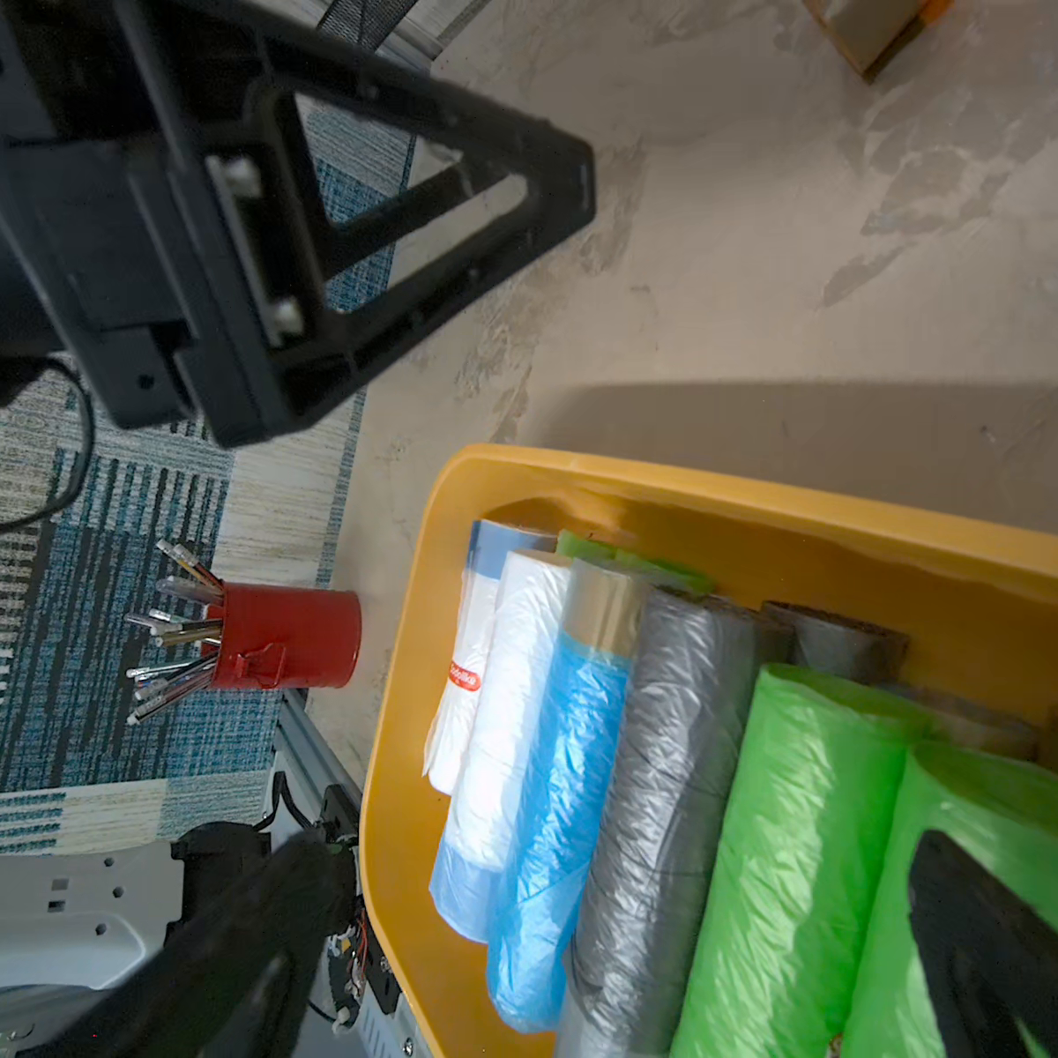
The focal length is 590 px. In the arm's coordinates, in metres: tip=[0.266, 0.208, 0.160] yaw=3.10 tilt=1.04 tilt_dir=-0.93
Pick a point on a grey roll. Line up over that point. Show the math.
Grey roll: pixel (707, 644)
Spot straight below the gripper: (830, 813)
Offset right in the image ~ -0.033 m
Offset up in the image ~ 0.038 m
Image right, in the arm's axes = (cos(yaw), sin(yaw)) = (cos(3.10), sin(3.10)) = (-0.999, 0.042)
Image up, in the arm's axes = (-sin(yaw), cos(yaw)) = (-0.042, -0.999)
Move = offset right * image right + offset up * image up = -0.033 * (-0.999, 0.042) + 0.038 * (-0.042, -0.999) = (0.031, -0.039) m
Target = tip + move = (0.266, 0.208) + (0.031, -0.039) = (0.297, 0.169) m
Distance to move = sqrt(0.031**2 + (-0.039)**2) = 0.050 m
Lined up already (within 0.02 m)? 0.050 >= 0.02, so no
